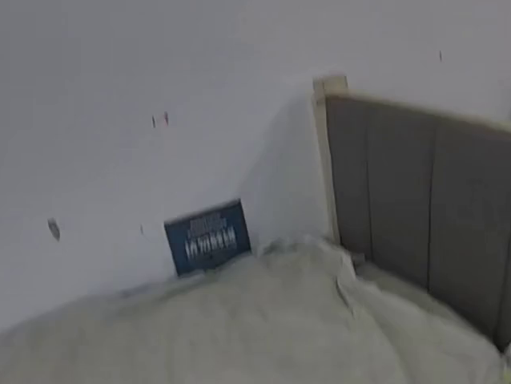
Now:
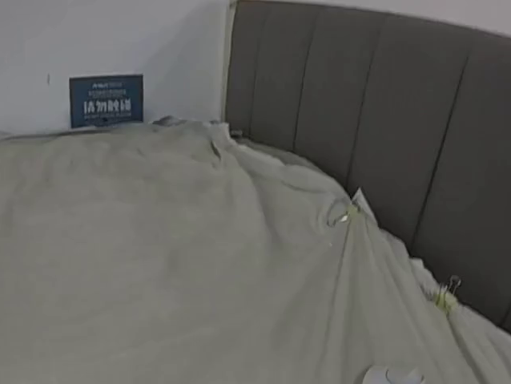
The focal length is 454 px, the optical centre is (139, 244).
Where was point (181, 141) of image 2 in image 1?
[301, 285]
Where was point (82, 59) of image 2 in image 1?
[170, 200]
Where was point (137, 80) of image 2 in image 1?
[235, 207]
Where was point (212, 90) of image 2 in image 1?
[318, 200]
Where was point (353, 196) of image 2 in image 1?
[506, 352]
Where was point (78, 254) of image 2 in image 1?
out of view
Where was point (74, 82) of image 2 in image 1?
[170, 228]
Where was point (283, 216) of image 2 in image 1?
out of view
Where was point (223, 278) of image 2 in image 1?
out of view
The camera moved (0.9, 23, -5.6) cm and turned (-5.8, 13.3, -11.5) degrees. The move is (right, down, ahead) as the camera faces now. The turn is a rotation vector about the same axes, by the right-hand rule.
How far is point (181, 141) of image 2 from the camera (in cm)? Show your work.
Same point in image 1: (301, 285)
Lens distortion: too large to triangulate
Depth ≈ 87.4 cm
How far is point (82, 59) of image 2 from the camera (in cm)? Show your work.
Same point in image 1: (170, 200)
Lens distortion: too large to triangulate
Depth ≈ 98.6 cm
